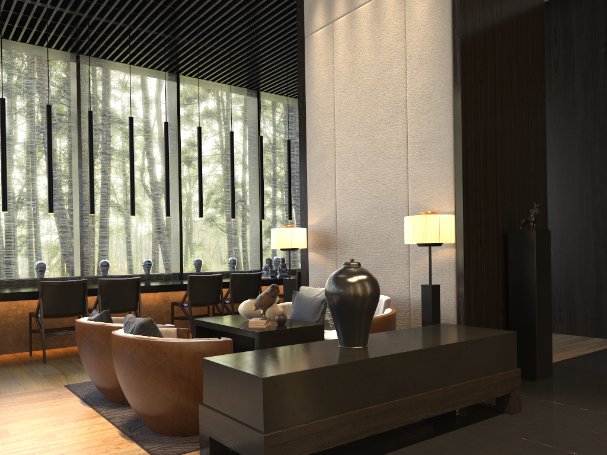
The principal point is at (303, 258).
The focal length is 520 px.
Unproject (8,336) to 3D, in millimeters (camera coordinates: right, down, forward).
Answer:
(-3275, 861, 5816)

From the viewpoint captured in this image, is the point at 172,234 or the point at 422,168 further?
the point at 172,234

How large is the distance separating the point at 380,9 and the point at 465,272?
2.53 meters

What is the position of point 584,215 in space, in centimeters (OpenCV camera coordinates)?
(336, -51, 627)

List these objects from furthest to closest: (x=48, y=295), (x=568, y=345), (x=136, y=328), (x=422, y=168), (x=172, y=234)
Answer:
(x=172, y=234)
(x=568, y=345)
(x=48, y=295)
(x=422, y=168)
(x=136, y=328)

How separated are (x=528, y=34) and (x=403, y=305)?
264 cm

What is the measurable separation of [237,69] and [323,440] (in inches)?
278

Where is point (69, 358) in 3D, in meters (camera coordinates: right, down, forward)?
(-2.45, 1.05, 5.48)

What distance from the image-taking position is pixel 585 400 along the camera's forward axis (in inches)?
142

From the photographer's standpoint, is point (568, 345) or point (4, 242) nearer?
point (568, 345)

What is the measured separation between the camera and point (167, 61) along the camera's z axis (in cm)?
788

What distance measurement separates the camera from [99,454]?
9.15 feet

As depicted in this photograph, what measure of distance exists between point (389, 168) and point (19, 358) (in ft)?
14.1

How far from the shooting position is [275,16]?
6336 mm

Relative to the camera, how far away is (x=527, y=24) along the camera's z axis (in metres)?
4.63

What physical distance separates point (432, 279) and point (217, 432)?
2428mm

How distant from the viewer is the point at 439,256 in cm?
428

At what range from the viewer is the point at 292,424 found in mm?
2316

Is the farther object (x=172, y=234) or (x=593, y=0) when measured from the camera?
(x=172, y=234)

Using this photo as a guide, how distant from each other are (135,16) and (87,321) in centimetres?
429

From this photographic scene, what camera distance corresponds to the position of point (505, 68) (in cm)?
442

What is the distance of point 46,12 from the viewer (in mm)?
6111

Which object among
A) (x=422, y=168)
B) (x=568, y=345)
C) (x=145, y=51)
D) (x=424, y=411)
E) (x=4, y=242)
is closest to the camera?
(x=424, y=411)
